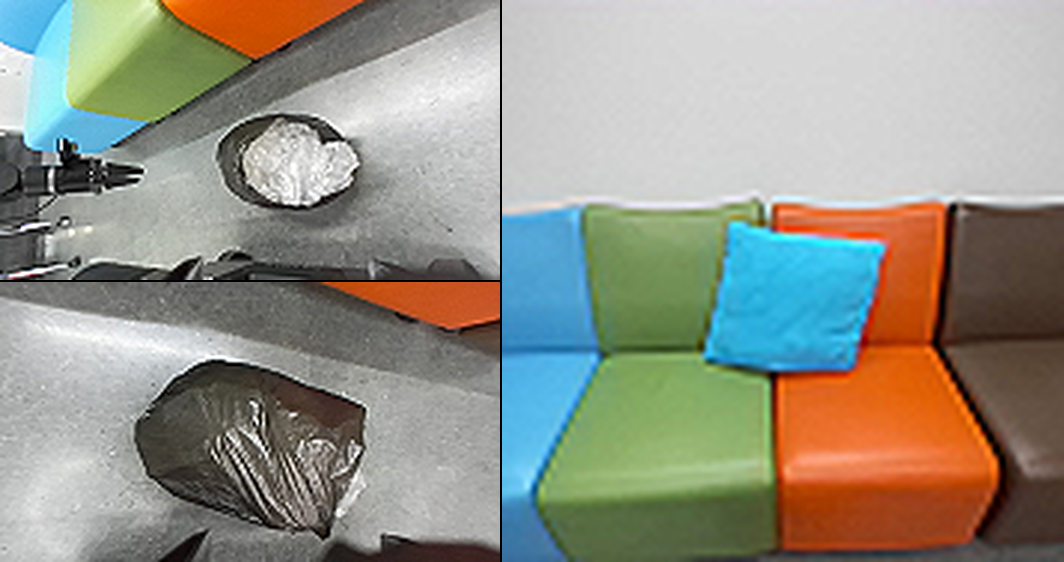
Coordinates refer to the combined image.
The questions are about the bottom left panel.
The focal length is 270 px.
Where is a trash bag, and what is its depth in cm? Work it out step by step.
Location: (245, 447)
Opposite edges: (151, 409), (355, 477)
Apparent size = sqrt((355 - 151)^2 + (477 - 409)^2) = 215 px
Real size: about 29.3 cm
Distance from the camera = focal length * real size / apparent size = 270 * 29.3 / 215 = 36.8 cm
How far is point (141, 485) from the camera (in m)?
0.520
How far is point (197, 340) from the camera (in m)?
0.556
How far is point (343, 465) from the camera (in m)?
0.343
